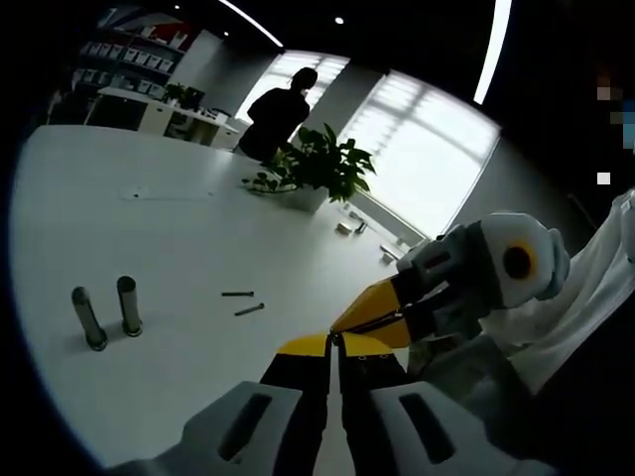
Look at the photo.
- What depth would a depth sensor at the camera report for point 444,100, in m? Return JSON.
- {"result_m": 1.95}
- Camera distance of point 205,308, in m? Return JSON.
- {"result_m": 0.22}
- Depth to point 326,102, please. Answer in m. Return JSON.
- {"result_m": 2.52}
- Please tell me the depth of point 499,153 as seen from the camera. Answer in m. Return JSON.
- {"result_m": 1.75}
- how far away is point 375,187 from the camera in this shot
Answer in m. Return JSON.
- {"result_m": 2.44}
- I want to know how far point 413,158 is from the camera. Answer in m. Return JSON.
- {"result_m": 2.23}
